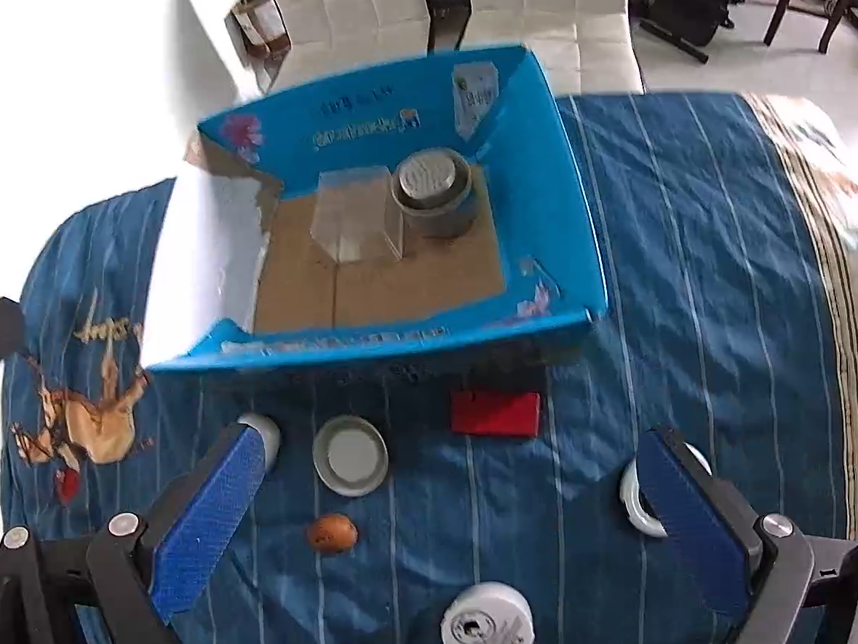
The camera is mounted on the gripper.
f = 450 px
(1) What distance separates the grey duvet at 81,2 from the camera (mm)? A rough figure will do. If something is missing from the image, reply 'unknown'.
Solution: unknown
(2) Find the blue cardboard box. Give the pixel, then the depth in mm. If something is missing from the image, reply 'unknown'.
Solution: 562,191, 299 mm
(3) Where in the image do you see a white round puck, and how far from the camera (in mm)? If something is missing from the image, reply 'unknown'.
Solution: 487,624, 249 mm
